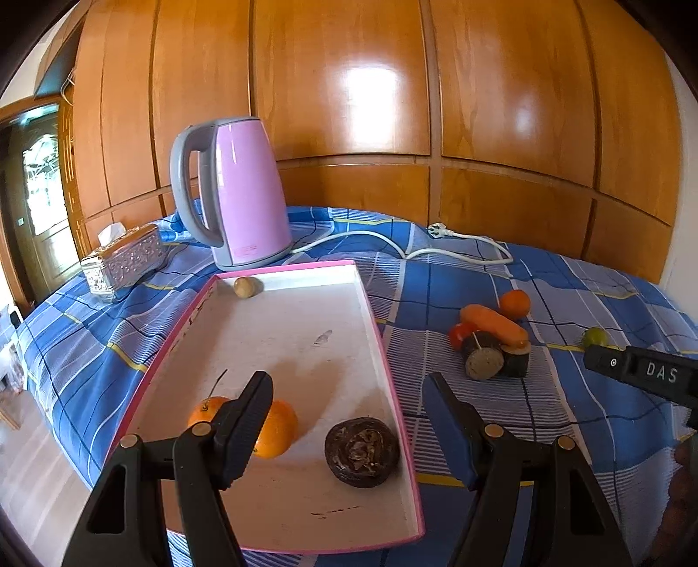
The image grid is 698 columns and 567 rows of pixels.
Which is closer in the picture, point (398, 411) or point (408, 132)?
point (398, 411)

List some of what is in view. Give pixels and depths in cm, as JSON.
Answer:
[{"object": "small tan fruit", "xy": [248, 286], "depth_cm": 31.4}, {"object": "dark round fruit", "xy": [361, 452], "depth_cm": 12.6}, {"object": "pink-rimmed tray", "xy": [399, 418], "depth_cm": 14.0}, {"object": "silver tissue box", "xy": [125, 261], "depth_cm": 36.8}, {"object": "whole pink kettle", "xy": [244, 192], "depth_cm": 34.6}]

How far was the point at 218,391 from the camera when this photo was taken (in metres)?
0.192

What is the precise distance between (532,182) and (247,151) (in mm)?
528

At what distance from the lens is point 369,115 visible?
0.429 m

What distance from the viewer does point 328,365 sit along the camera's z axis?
0.218 m

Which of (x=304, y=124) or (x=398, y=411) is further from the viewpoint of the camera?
(x=304, y=124)

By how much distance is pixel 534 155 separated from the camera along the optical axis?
1.225 ft

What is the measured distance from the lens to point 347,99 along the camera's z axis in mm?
418

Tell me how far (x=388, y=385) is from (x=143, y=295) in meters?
0.432

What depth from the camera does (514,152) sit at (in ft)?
1.268

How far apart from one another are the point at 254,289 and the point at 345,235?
227 millimetres

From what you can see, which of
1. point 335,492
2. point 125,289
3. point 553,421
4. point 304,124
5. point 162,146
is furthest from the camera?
point 162,146

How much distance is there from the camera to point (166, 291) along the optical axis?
0.369 meters

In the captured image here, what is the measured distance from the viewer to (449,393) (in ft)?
0.310

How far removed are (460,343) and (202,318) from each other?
267 millimetres

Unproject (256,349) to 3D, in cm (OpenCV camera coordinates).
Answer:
(-8.4, 4.2, 23.9)

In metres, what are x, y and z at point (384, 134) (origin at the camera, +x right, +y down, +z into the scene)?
(0.074, -0.330, 0.444)
